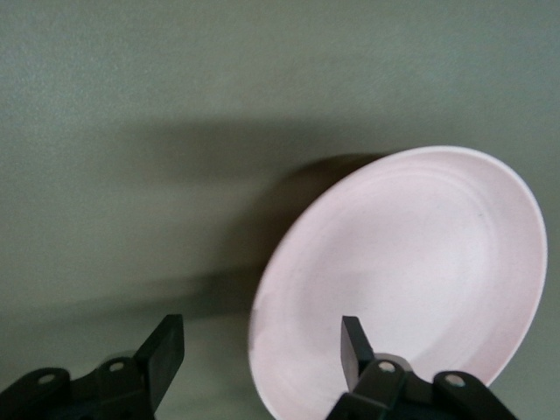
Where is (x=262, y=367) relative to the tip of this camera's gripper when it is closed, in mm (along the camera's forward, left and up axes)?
(29, 1, -26)

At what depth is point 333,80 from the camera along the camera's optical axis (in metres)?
0.178

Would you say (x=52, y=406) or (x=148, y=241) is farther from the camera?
(x=148, y=241)

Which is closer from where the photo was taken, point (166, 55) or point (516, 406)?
point (166, 55)

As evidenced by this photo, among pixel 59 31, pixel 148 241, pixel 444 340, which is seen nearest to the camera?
pixel 59 31

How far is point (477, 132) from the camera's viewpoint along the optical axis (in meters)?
0.211

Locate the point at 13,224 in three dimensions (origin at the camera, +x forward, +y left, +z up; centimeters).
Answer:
(15.6, 12.5, -0.5)

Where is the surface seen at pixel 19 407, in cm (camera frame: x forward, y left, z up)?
(9.1, 7.0, -5.2)

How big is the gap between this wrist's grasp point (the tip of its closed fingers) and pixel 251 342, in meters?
0.018

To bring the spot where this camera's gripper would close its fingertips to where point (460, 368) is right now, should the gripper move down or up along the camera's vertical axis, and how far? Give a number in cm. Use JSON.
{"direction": "down", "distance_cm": 5.0}

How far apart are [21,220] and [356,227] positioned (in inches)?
6.73

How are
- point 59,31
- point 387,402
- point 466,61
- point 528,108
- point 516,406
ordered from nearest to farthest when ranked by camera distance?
point 387,402, point 59,31, point 466,61, point 528,108, point 516,406

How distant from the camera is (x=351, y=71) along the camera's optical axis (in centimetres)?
17.9

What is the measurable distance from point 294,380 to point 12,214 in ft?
0.586

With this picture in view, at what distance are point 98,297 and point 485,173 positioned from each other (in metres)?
0.223

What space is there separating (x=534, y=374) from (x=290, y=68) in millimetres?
321

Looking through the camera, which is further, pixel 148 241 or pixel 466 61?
pixel 466 61

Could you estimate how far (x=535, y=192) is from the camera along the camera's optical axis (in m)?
0.237

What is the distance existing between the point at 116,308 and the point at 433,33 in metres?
0.228

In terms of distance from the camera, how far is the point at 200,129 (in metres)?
0.167

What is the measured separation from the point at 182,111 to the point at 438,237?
172 millimetres

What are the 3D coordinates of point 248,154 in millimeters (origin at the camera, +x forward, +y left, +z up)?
(176, 18, 31)

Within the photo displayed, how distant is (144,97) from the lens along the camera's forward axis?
0.157 meters

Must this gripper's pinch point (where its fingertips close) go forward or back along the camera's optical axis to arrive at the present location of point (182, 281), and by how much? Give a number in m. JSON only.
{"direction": "forward", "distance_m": 0.020}

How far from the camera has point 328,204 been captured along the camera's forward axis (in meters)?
0.185

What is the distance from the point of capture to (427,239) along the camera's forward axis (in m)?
0.217

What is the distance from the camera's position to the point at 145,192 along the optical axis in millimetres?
167
